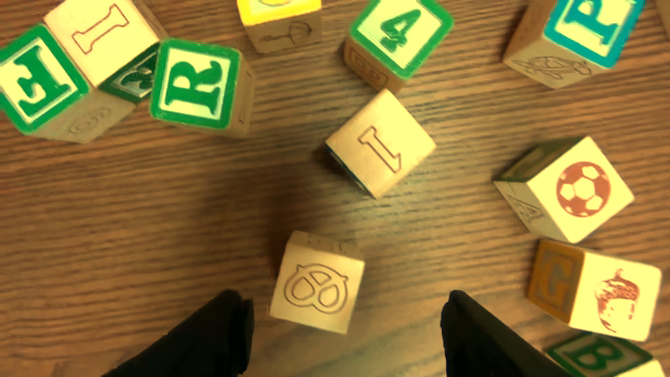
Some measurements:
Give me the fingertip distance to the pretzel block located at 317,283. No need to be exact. 31 millimeters.
